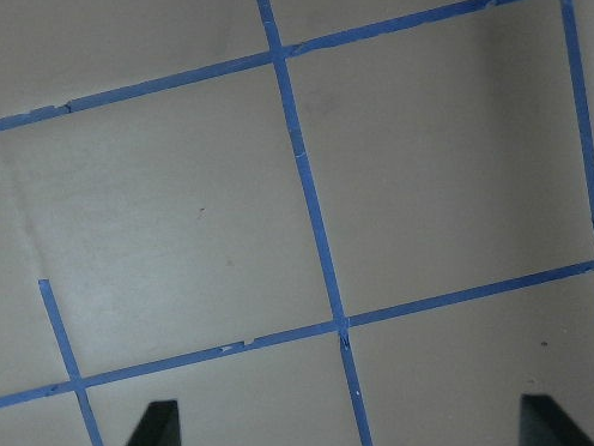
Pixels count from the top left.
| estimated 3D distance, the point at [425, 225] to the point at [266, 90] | 179 millimeters. |
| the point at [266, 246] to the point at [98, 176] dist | 154 millimeters. |
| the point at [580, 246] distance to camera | 485 millimeters. |
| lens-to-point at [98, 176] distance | 475 millimeters. |
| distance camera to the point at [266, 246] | 487 millimeters. |
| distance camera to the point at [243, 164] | 472 millimeters. |
